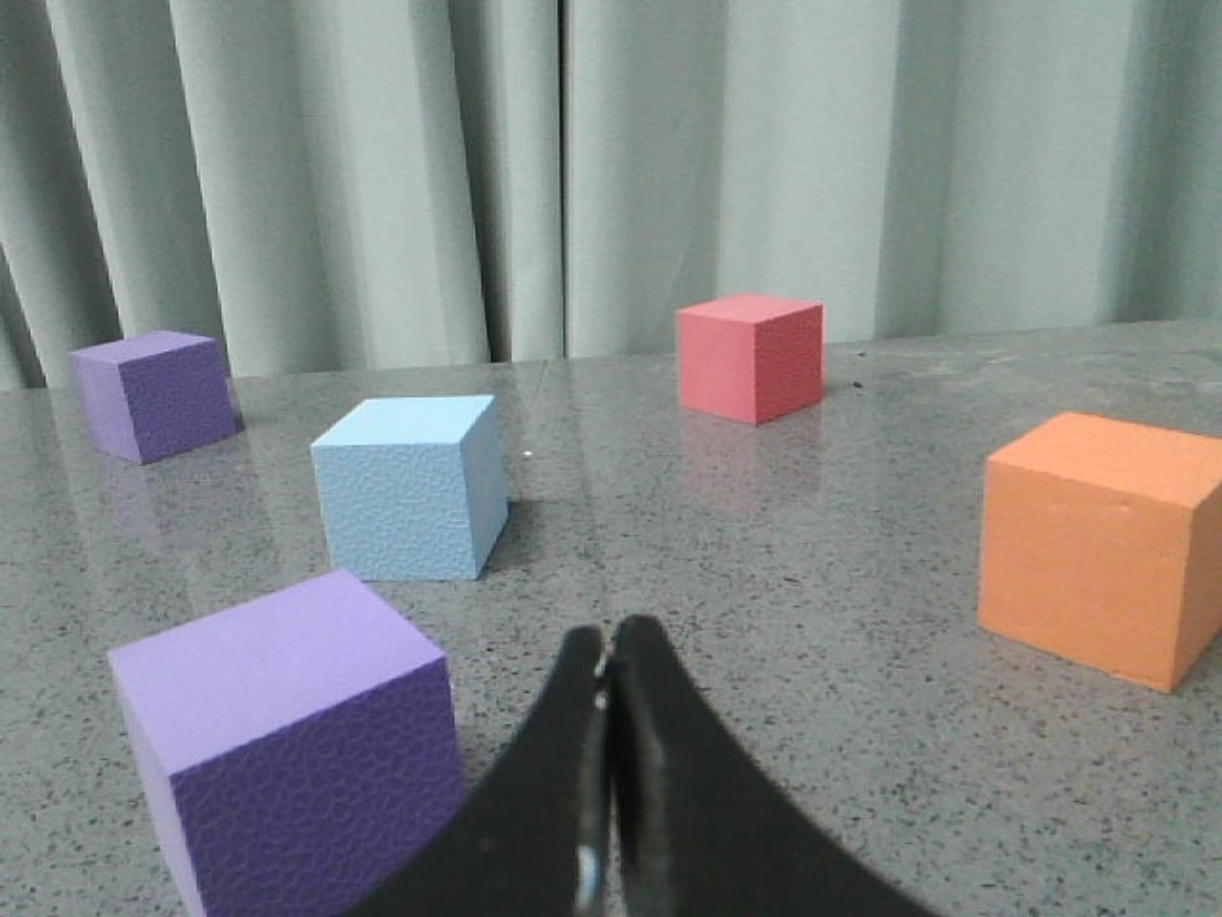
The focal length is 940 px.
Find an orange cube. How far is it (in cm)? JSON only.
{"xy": [1102, 547], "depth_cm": 28.2}
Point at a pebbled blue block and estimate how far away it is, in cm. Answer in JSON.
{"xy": [413, 486], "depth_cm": 36.9}
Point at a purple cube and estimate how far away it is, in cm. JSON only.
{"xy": [296, 757], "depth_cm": 19.8}
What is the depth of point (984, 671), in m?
0.300
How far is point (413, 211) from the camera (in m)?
0.675
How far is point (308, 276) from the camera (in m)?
0.721
